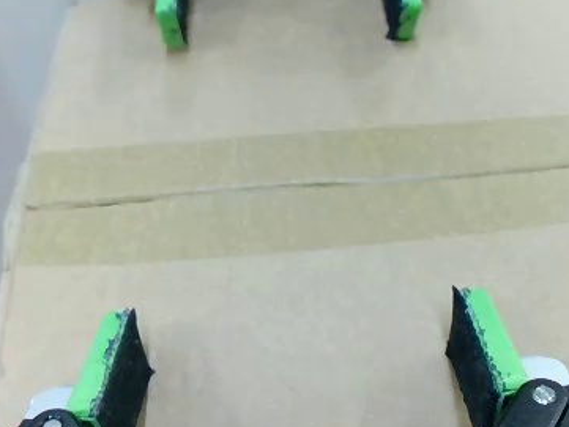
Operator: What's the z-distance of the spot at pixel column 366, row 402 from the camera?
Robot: 136 mm
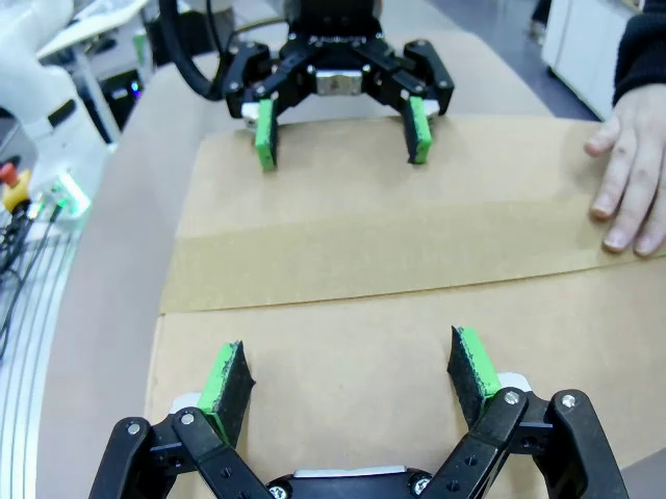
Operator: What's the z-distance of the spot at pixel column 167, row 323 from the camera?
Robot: 160 mm
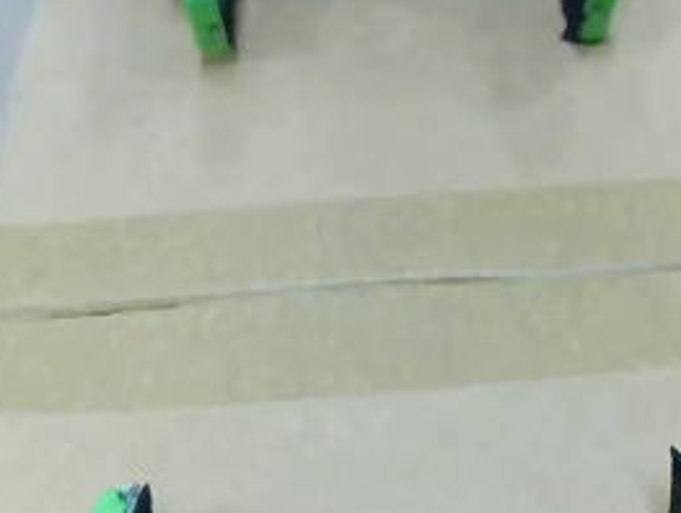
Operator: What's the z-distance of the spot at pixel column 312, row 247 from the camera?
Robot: 190 mm
